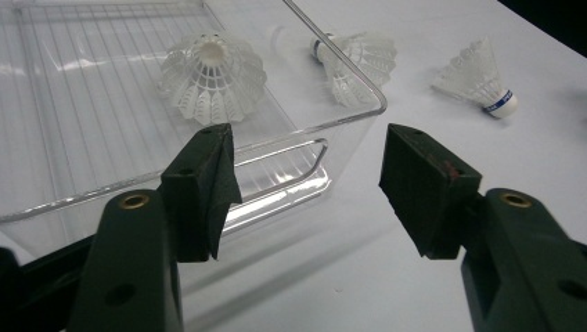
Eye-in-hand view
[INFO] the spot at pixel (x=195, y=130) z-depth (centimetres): 21
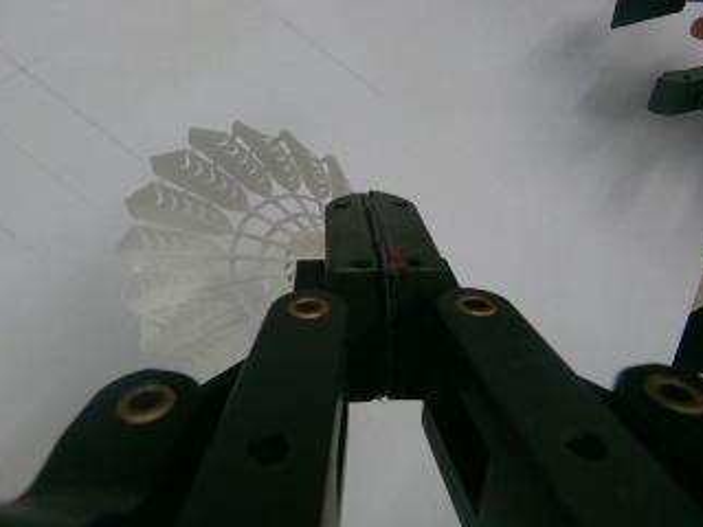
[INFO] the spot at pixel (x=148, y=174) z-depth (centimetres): 22
